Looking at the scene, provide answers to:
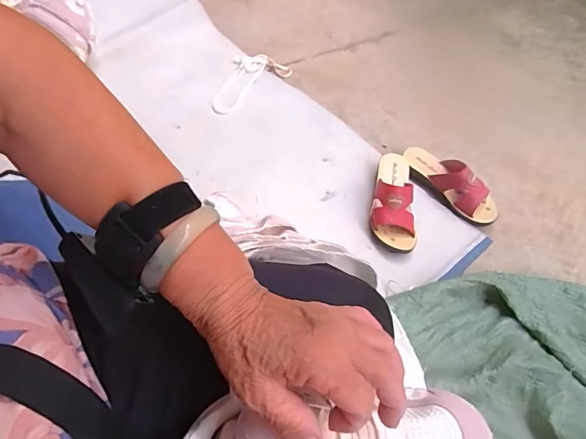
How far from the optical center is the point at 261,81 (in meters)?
1.11

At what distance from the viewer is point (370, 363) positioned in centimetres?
26.1

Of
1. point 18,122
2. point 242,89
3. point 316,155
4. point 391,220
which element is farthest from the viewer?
point 242,89

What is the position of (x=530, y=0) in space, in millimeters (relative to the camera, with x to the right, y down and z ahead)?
(770, -710, 1406)

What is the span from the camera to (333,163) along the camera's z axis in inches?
37.89

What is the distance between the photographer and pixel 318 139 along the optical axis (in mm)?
991

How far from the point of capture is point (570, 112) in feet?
3.68

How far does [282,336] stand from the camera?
249 millimetres

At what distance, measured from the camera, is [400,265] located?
2.742 ft

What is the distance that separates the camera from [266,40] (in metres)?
1.22

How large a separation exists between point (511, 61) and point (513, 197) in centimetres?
52.3

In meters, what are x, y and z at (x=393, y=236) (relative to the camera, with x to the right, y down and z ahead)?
(0.194, 0.033, 0.834)

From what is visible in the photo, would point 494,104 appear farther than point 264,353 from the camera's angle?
Yes

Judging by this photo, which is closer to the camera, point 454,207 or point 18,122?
point 18,122

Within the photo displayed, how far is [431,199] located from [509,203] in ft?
0.56

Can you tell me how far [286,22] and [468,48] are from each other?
0.54 metres

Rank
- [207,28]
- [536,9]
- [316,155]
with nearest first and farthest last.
[316,155], [207,28], [536,9]

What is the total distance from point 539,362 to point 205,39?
1085mm

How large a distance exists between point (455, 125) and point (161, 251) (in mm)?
948

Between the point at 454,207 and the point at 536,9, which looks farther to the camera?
the point at 536,9

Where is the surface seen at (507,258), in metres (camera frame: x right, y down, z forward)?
(0.423, 0.077, 0.855)

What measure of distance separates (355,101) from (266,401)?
956 millimetres

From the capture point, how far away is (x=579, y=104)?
1152mm
